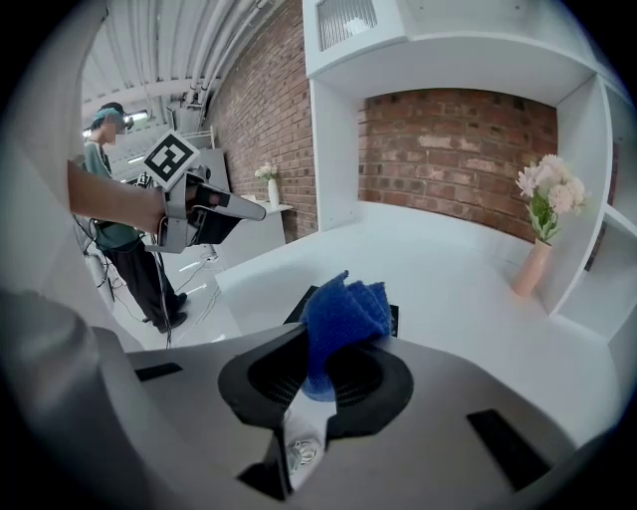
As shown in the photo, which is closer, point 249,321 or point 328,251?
point 249,321

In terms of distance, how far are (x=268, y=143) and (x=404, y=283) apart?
52.89 inches

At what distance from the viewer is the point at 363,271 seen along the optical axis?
0.323 meters

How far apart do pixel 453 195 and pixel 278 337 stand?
0.655m

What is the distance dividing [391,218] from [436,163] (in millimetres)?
269

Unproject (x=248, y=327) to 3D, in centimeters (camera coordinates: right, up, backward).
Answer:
(-11.3, -12.2, -20.6)

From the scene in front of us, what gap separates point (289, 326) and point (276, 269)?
26.4cm

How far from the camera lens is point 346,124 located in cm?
46.1

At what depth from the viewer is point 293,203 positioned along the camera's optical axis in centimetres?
110.8

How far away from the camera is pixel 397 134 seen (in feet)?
1.554

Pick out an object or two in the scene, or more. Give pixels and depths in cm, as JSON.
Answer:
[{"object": "cloth", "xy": [342, 312], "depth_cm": 7.6}]

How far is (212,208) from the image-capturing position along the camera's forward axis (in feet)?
0.593

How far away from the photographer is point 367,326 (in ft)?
0.242

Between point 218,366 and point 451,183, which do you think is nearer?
point 218,366

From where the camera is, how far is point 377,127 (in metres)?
0.509

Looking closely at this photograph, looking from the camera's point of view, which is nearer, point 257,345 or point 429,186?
point 257,345

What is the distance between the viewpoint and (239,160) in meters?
1.559

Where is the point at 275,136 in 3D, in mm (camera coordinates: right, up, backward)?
(-347, 845, -969)
